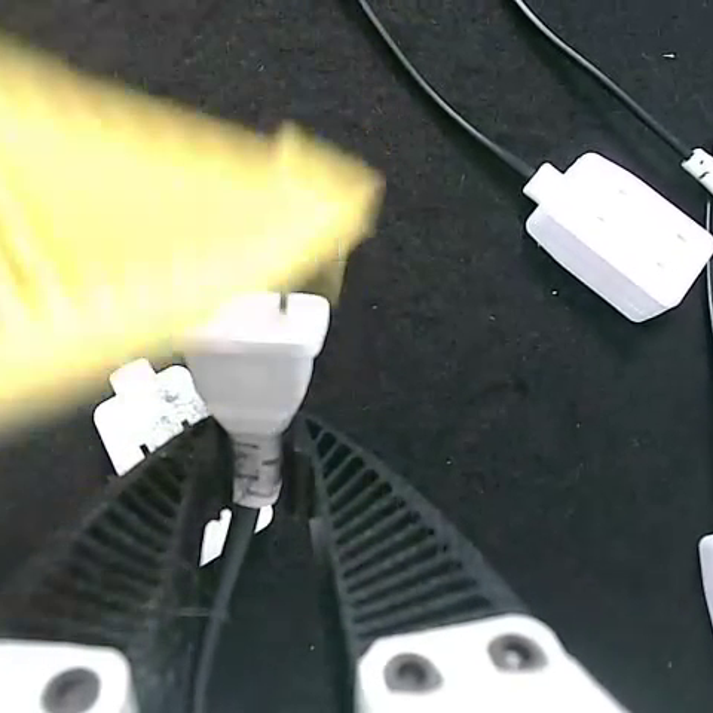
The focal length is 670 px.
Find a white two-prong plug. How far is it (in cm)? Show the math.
Pixel: (250, 360)
Endpoints: (192, 374), (299, 406)
Apparent size = √((299 − 192)² + (406 − 374)²) = 112 px
True size ≈ 1.9 cm
Distance = focal length × true size / apparent size = 670 × 1.9 / 112 = 11.4 cm
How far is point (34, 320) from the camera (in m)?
0.050
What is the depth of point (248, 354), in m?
0.111
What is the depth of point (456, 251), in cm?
21.5
